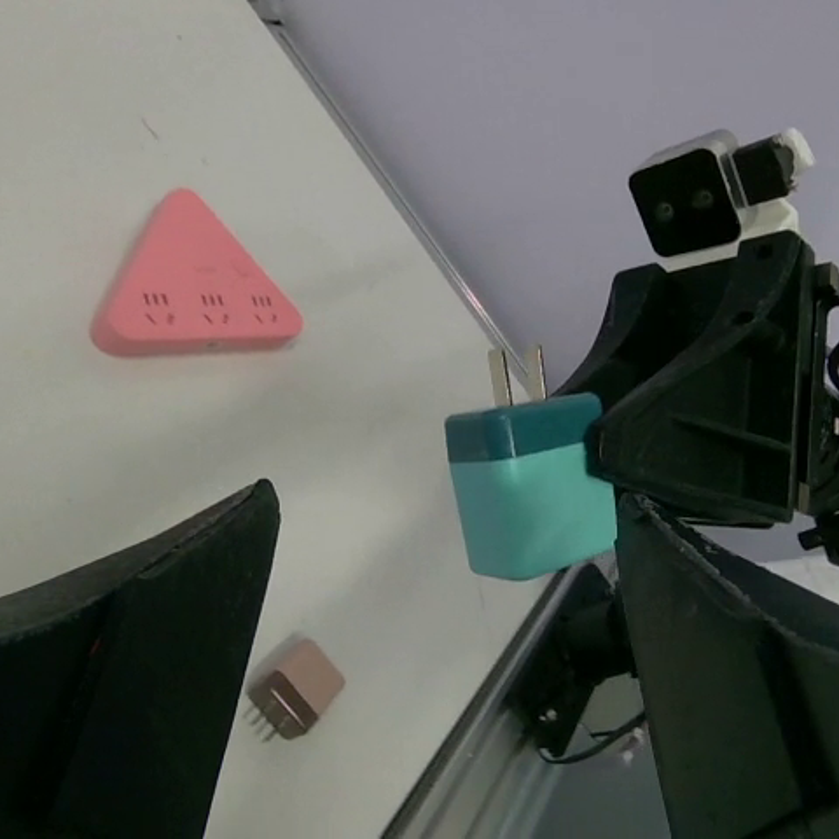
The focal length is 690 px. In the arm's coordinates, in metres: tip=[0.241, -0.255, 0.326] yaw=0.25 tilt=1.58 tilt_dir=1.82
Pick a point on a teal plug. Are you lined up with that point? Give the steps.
Teal plug: at (535, 514)
Going straight down, the gripper lands at: (35, 763)
Error right in the image ≈ 0.035 m
Error up in the image ≈ 0.015 m
Image right, in the arm's axes = (cos(yaw), sin(yaw)) = (cos(0.25), sin(0.25)) = (0.969, 0.247)
Image up, in the arm's axes = (-sin(yaw), cos(yaw)) = (-0.247, 0.969)
Move = error right · image right + error up · image up = 0.035 · (0.969, 0.247) + 0.015 · (-0.247, 0.969) = (0.030, 0.023) m
Goal = tip + move = (0.241, -0.255) + (0.030, 0.023) = (0.271, -0.232) m
Length of the move = √(0.030² + 0.023²) = 0.038 m
Lined up (within 0.02 m)? 0.038 ≥ 0.02, so no
